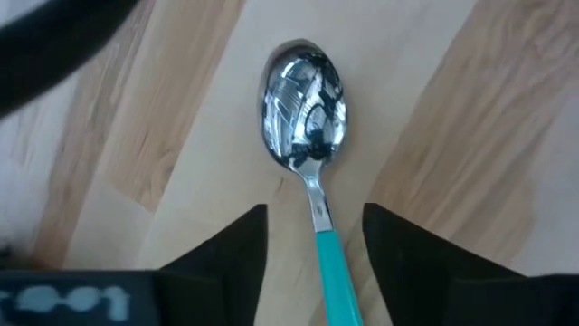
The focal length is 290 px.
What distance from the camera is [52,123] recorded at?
16.9cm

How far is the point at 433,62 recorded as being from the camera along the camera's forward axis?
11.9 centimetres

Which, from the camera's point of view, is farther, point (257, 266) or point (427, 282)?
point (257, 266)

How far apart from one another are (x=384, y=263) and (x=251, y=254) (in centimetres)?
3.9

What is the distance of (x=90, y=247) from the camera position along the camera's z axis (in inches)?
6.89

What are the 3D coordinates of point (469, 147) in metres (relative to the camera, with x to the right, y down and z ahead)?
(0.073, -0.008, 0.120)

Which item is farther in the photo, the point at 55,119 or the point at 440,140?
the point at 55,119

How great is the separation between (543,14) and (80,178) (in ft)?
0.766

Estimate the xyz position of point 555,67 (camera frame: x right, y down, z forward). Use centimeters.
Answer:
(9.9, -3.8, 11.0)

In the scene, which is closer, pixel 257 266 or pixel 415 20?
pixel 257 266

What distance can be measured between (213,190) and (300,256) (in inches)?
2.18

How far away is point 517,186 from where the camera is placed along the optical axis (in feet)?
0.387

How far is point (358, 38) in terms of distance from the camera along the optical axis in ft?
0.406

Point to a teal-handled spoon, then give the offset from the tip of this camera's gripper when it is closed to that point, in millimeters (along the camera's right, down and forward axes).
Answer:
(308, 100), offset (-3, -47, 12)

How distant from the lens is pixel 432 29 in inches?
4.60

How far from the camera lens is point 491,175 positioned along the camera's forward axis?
12.0 centimetres

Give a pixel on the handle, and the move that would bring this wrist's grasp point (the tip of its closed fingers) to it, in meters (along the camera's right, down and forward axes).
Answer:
(330, 271), offset (0.006, 0.023, 0.008)

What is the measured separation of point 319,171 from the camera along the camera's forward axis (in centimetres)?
12.8

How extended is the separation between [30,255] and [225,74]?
17.8 cm
